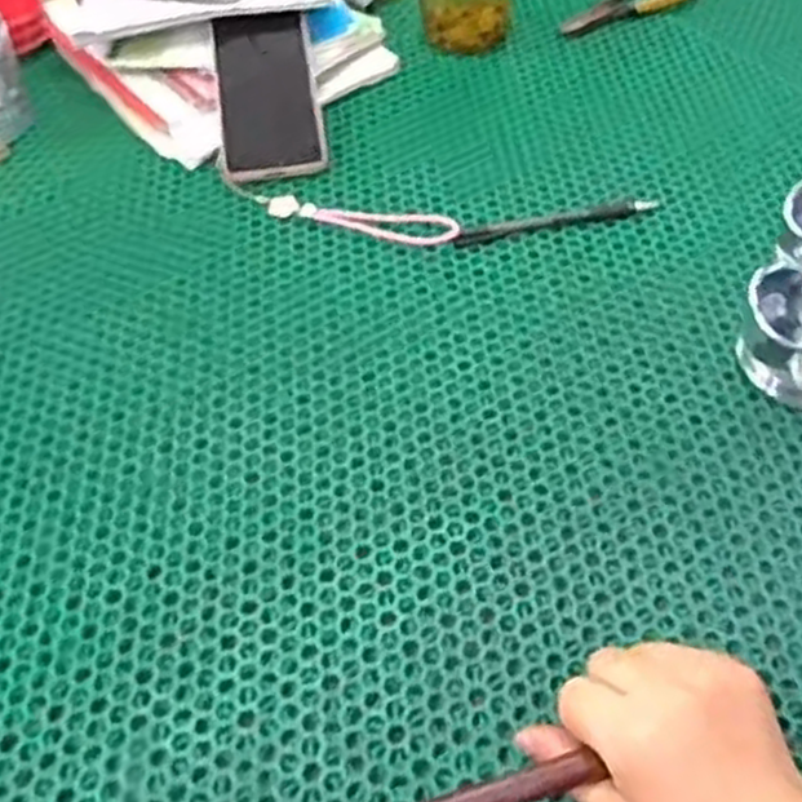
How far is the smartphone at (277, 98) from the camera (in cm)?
78.7
